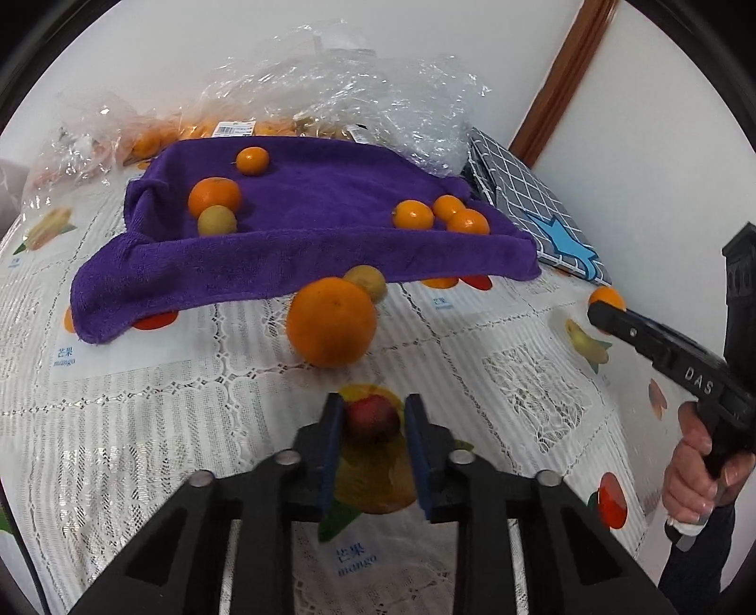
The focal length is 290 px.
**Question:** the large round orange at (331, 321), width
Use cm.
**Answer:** 4.0 cm

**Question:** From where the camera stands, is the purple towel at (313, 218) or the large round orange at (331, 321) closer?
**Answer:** the large round orange

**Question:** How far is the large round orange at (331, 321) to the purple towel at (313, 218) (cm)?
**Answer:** 13.4 cm

